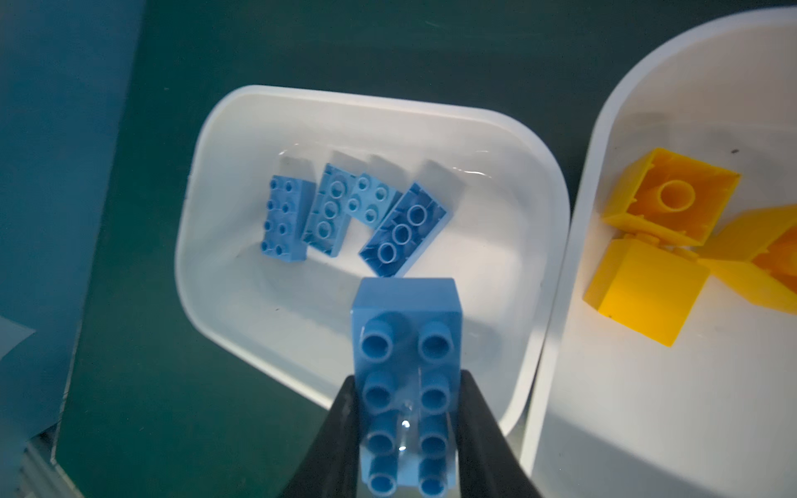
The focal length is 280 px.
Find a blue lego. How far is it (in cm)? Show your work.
Pixel: (416, 220)
Edges: (373, 270), (433, 198)
Apparent size = √((433 - 373)² + (270 - 198)²) = 94 px
Actual size ≈ 6.3 cm
Distance from the camera = focal length × actual size / apparent size = 280 × 6.3 / 94 = 18.8 cm
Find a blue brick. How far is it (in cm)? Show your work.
Pixel: (289, 203)
Edges: (282, 260), (293, 178)
Apparent size = √((293 - 282)² + (260 - 178)²) = 83 px
Actual size ≈ 6.3 cm
Distance from the camera = focal length × actual size / apparent size = 280 × 6.3 / 83 = 21.3 cm
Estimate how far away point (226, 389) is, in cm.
27.1
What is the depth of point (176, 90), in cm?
31.5
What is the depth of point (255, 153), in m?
0.227
